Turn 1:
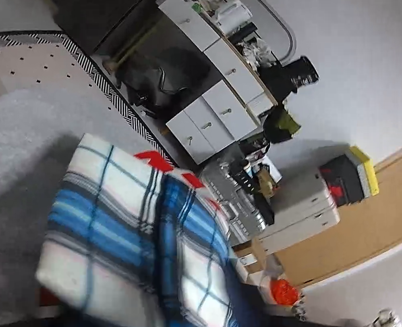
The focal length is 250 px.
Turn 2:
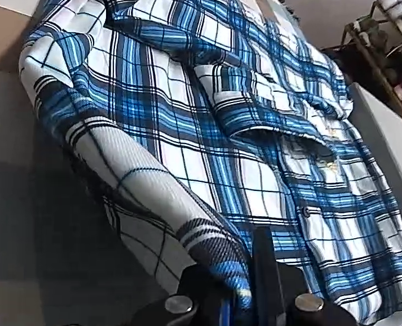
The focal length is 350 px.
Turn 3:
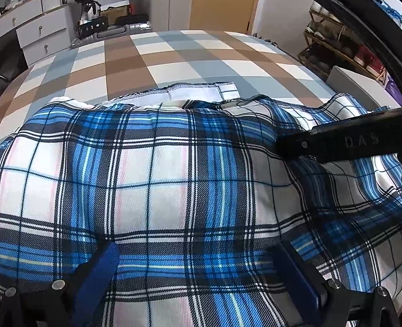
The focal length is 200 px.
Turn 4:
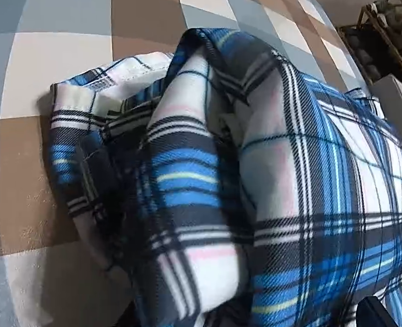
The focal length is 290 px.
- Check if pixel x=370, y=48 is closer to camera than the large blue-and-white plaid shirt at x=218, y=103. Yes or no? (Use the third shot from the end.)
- no
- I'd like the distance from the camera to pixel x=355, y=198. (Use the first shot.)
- 1.42 m from the camera.
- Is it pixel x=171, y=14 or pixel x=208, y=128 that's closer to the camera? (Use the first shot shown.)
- The nearer one is pixel x=171, y=14.
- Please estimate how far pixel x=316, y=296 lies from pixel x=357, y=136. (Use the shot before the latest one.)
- approx 0.10 m
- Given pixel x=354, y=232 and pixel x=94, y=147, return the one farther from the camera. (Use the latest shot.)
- That's pixel x=94, y=147.
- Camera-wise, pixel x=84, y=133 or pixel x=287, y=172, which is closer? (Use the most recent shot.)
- Looks like pixel x=287, y=172.
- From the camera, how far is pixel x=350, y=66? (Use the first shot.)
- The depth is 1.43 m.
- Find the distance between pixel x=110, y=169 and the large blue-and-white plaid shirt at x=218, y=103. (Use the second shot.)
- It's about 0.20 m.
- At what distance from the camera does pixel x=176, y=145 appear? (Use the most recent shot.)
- Maybe 0.09 m.
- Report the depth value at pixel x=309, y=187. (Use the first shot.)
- Pixel x=309, y=187 sits about 1.49 m away.
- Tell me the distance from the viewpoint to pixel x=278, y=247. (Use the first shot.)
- Approximately 1.55 m.
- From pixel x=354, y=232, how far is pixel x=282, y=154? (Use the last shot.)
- Roughly 0.04 m in a straight line.
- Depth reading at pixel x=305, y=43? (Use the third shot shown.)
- Somewhere near 1.26 m.
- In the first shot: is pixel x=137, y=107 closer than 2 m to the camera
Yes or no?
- yes
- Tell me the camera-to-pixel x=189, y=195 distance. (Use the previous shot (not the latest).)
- Estimated at 0.12 m.
